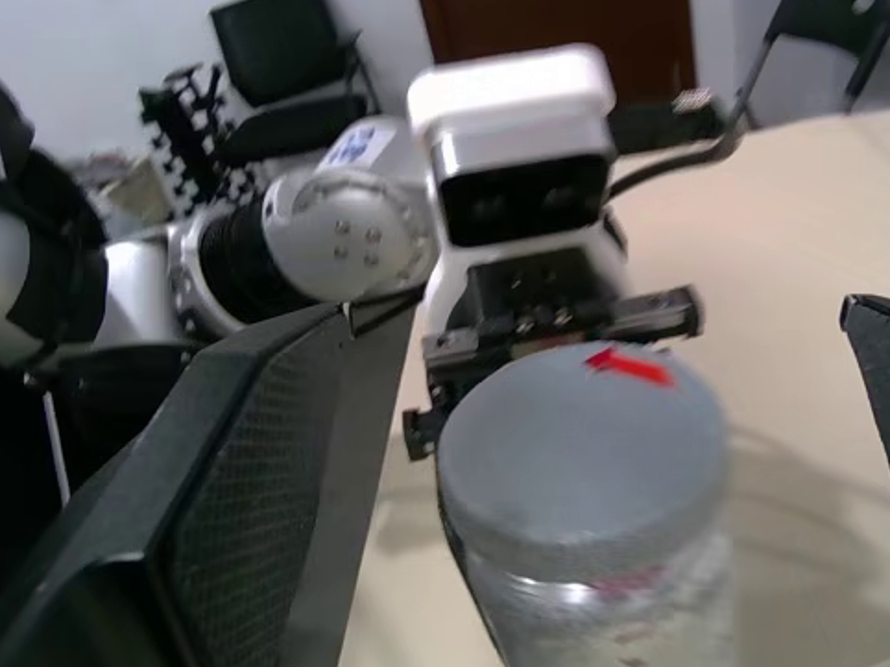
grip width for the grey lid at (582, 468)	4.6 centimetres.
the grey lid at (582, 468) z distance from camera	11.5 centimetres.
